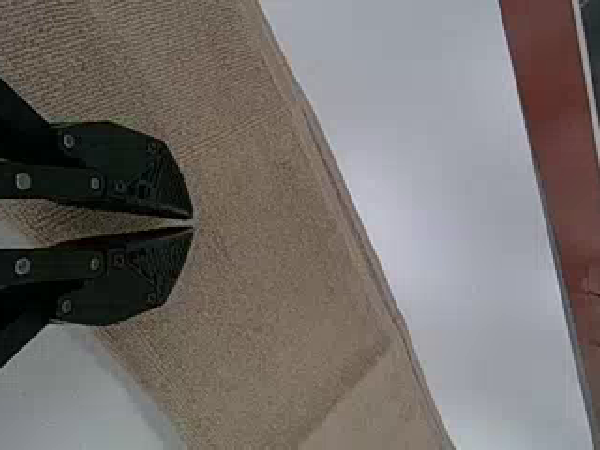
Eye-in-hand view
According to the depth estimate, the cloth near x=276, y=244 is 26.9 cm from the camera.
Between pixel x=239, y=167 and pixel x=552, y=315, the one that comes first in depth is pixel x=239, y=167.
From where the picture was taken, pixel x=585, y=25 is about 240.1 cm away.
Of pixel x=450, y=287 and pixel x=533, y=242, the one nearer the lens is pixel x=450, y=287.
